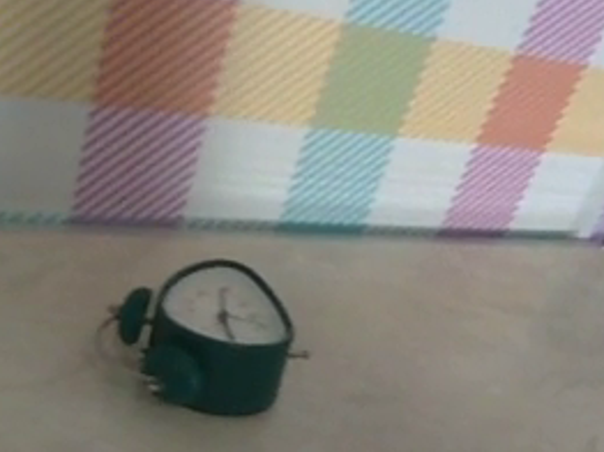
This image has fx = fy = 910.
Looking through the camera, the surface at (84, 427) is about 19in away.
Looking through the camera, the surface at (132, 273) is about 25in away.
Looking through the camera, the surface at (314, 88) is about 28in away.
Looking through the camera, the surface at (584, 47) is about 32in away.
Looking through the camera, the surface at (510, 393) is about 26in away.
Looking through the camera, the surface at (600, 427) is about 25in away.
